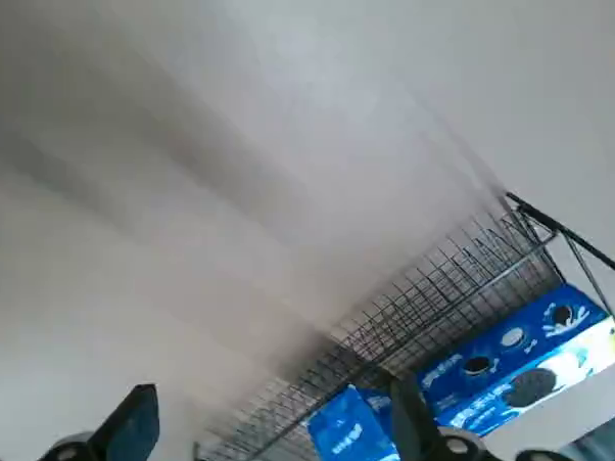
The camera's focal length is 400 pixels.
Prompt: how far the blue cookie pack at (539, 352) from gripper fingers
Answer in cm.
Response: 28.5 cm

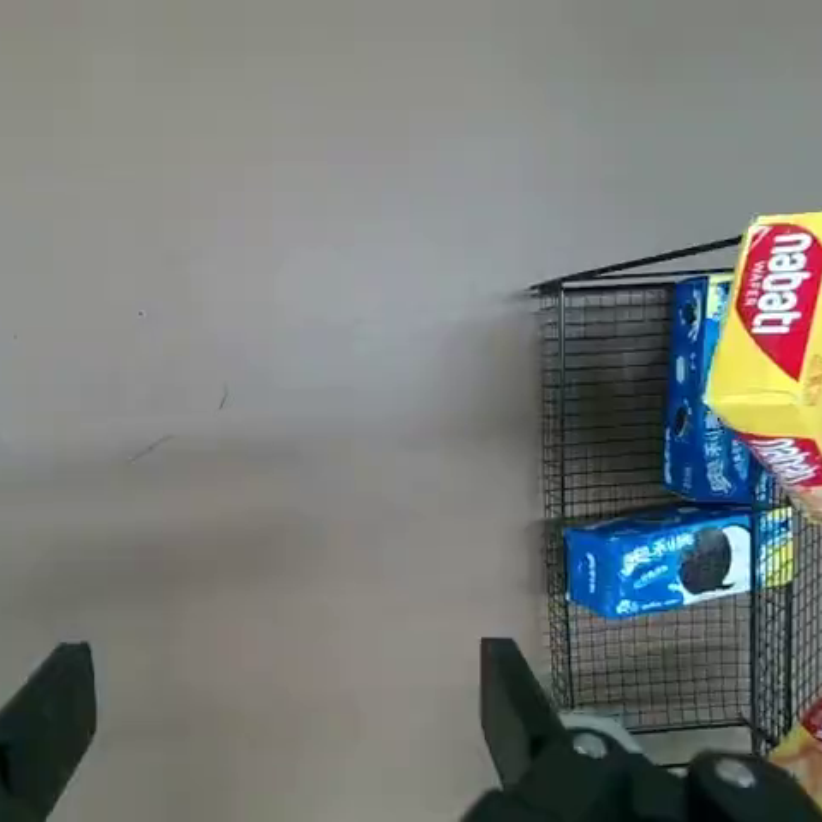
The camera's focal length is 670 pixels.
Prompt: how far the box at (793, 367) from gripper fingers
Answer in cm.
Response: 23.9 cm

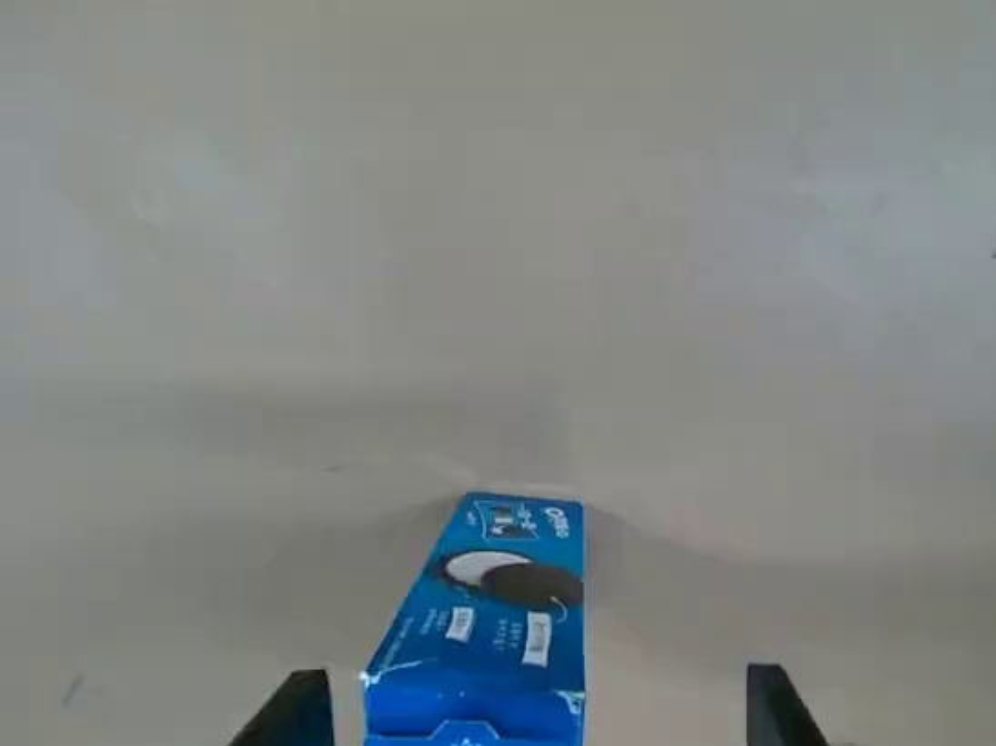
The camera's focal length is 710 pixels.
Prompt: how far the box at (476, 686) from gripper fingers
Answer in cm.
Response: 4.2 cm

